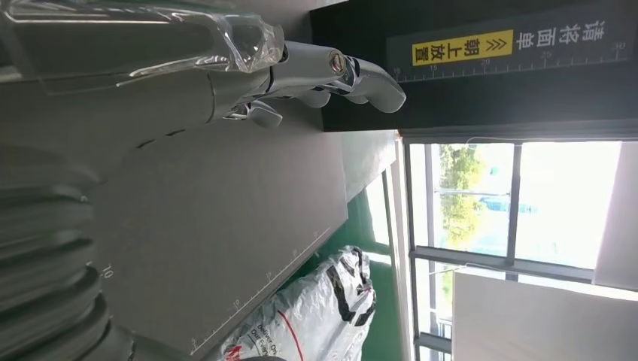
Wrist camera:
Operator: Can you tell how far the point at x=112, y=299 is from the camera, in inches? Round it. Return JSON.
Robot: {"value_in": 8}
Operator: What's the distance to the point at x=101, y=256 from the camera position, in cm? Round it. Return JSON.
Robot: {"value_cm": 19}
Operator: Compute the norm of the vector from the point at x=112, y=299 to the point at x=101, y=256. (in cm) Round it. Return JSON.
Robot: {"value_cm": 3}
